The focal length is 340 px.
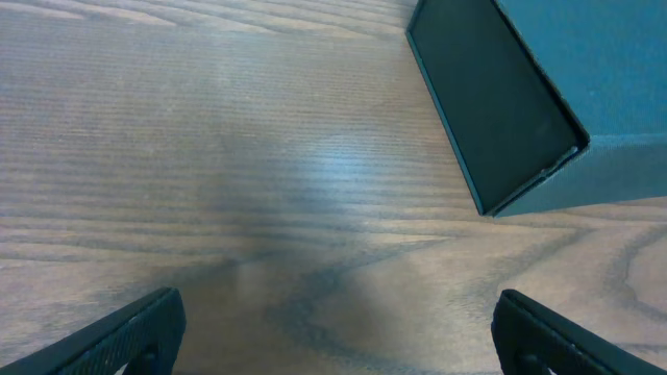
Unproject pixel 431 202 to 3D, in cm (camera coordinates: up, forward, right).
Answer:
(-1.0, 22.1, 6.3)

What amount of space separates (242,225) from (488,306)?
0.486ft

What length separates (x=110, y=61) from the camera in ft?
0.751

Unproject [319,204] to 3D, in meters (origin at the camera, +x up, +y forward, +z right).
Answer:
(-0.010, 0.205, -0.010)

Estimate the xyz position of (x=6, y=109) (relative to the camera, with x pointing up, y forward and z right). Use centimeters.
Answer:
(4.6, 19.8, -19.5)

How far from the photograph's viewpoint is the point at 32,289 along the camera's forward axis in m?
0.158

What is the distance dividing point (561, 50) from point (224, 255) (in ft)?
0.689

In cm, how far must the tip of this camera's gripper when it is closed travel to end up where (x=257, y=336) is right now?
8.9

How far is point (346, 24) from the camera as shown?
0.959ft

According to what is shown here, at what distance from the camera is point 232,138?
217mm

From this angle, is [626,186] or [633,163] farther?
[626,186]

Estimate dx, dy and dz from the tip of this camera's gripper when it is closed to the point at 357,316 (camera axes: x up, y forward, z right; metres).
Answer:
(-0.034, 0.084, 0.013)

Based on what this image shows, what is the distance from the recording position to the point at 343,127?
0.237 m

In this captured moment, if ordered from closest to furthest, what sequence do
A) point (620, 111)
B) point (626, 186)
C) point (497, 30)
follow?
point (620, 111), point (497, 30), point (626, 186)

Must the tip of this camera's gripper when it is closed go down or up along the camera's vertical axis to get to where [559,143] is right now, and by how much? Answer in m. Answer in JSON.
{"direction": "up", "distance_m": 0.055}

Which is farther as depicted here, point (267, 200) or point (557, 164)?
point (267, 200)

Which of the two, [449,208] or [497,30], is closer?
[497,30]

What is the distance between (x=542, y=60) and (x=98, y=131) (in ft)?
0.827

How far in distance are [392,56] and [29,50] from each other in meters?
0.258

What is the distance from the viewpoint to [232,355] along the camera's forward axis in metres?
0.160

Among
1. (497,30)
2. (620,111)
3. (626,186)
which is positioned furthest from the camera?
(626,186)

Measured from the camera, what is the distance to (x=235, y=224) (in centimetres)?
19.0

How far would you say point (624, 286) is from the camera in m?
0.217

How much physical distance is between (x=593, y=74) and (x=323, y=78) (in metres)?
0.167

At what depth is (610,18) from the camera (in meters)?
0.206

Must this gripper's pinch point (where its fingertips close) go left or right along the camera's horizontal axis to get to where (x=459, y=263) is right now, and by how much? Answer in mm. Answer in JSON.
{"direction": "right", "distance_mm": 75}

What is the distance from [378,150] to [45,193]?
19.5 centimetres
